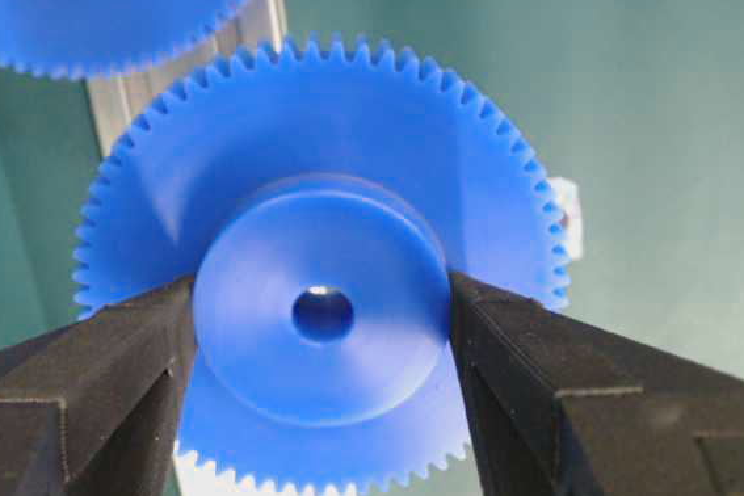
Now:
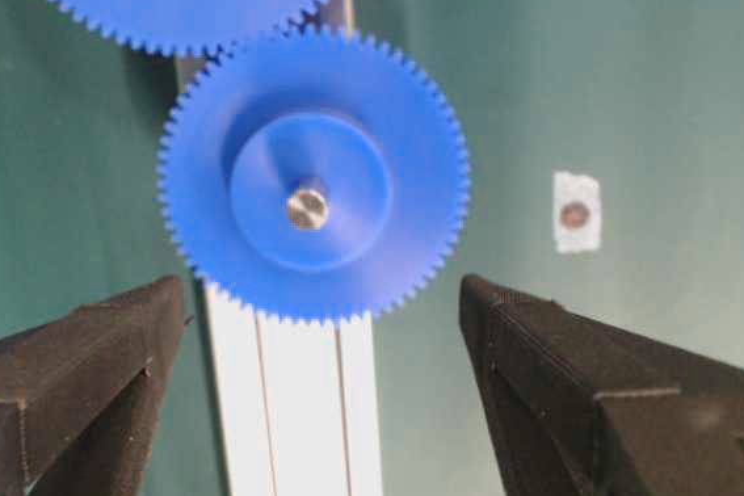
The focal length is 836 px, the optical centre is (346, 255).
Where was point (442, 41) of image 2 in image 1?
[392, 35]
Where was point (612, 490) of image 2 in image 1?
on the gripper
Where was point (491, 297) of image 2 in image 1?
on the gripper
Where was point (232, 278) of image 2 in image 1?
hidden
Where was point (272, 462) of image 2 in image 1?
out of view
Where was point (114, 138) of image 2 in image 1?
[39, 164]
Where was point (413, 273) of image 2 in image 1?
hidden
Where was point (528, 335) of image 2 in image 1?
on the gripper
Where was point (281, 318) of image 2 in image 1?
hidden
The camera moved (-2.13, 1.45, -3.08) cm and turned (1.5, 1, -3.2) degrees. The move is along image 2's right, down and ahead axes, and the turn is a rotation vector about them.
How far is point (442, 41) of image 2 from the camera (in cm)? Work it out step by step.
Same point in image 1: (392, 35)
Lens distortion: small
With the camera's turn undone = (392, 35) rotated by (-1.5, -1, 3.2) degrees = (389, 61)
Disparity in x = 389 - 442 = -53 px
Pixels from centre = 389 - 346 = 43 px
Depth = (focal length * move right - pixels from centre * move ahead) / disparity = (836 * (-2.13) - 43 * (-3.08)) / (-53) = (-1780.68 - (-132.44)) / (-53) = -1648.24 / (-53) = 31.1 cm
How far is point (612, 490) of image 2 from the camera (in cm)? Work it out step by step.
Same point in image 1: it moves with the camera, so can't triangulate
Depth ~ 9.4 cm
